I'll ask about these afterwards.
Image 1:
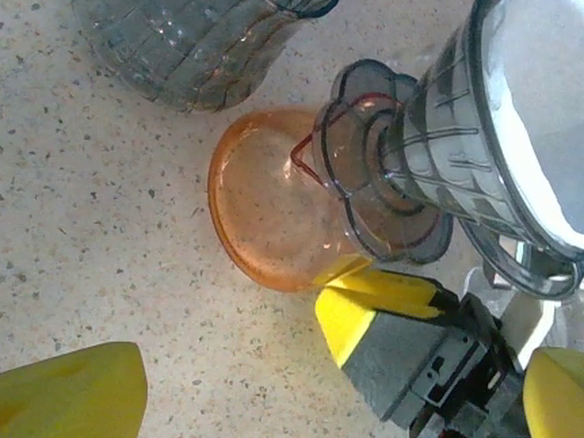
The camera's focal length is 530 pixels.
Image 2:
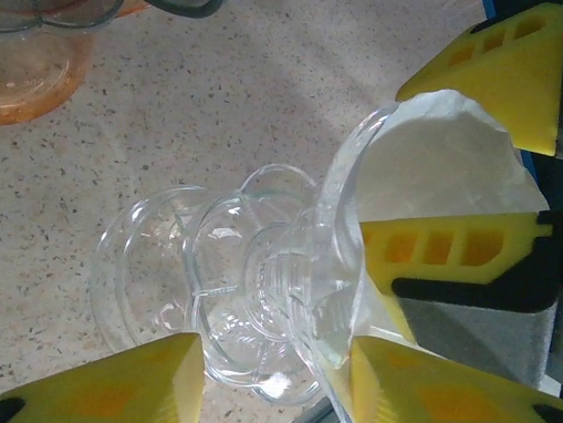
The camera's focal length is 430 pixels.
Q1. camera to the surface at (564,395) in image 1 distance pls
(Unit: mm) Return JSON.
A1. {"value_mm": 78}

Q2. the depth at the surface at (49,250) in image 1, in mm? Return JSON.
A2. {"value_mm": 225}

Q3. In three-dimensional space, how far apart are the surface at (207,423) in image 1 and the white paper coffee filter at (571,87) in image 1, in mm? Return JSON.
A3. {"value_mm": 220}

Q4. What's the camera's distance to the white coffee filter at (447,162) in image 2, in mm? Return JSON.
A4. {"value_mm": 137}

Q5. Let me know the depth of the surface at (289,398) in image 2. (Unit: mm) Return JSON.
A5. {"value_mm": 297}

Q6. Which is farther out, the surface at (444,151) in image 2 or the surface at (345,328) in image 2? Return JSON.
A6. {"value": "surface at (444,151) in image 2"}

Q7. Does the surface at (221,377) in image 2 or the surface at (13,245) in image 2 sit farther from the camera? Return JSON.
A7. {"value": "surface at (221,377) in image 2"}

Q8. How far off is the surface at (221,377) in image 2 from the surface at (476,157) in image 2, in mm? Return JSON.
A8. {"value_mm": 200}

